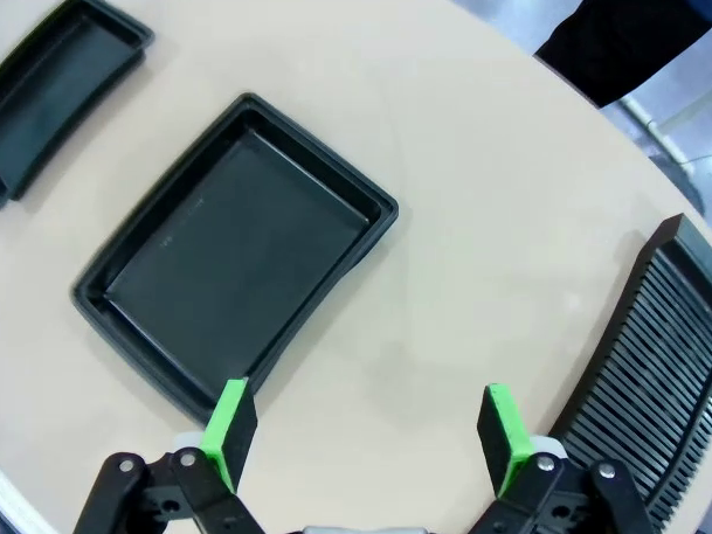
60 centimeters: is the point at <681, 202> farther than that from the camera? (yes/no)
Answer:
no
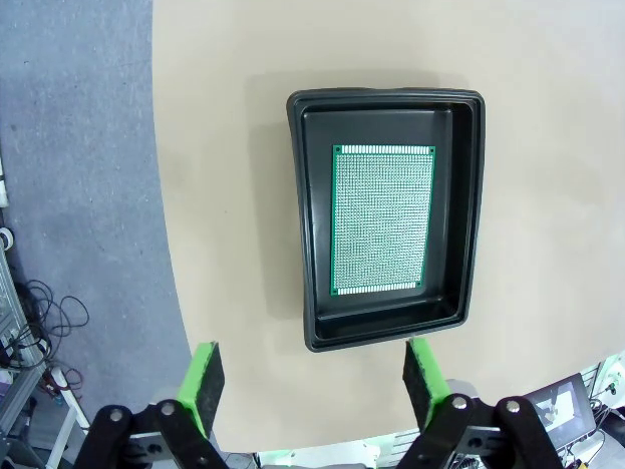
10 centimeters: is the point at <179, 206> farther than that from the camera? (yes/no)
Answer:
yes
